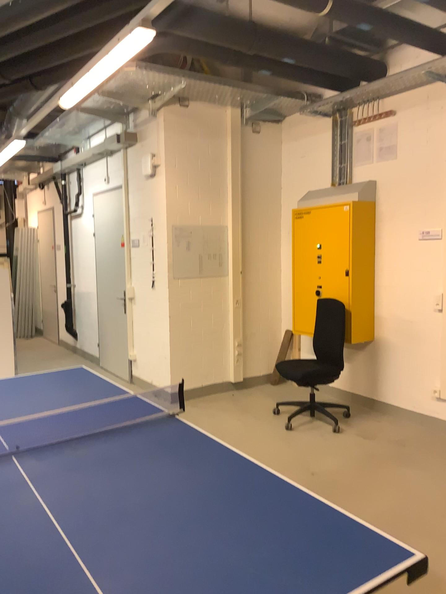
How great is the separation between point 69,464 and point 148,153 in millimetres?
3631

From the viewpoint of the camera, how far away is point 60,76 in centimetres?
388

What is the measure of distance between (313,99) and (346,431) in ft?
10.2

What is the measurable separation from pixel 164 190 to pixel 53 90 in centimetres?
134

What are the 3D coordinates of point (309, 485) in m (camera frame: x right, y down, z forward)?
(0.58, 1.30, 3.30)

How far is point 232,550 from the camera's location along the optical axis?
135cm

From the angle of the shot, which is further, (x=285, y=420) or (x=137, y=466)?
(x=285, y=420)

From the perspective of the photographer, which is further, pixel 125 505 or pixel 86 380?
pixel 86 380

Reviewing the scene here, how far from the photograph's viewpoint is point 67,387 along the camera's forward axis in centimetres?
300

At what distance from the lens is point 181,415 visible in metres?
4.72

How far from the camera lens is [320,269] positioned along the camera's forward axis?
4766 mm

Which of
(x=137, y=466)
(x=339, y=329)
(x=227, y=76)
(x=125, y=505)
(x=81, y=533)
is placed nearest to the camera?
(x=81, y=533)

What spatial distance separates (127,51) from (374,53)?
215 cm

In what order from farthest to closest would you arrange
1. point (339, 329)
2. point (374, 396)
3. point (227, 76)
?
point (374, 396), point (339, 329), point (227, 76)

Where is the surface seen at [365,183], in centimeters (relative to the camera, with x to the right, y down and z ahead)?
(134, -101, 465)

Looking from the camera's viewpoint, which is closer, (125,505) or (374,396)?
(125,505)

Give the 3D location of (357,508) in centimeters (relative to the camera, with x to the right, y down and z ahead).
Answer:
(82, 131, 298)

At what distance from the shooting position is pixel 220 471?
5.98 ft

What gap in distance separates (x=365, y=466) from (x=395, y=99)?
308cm

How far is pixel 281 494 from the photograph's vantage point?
5.36 ft

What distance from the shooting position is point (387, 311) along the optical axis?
451 centimetres

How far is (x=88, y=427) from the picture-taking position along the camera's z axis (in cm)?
214

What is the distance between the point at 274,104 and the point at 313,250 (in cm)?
151
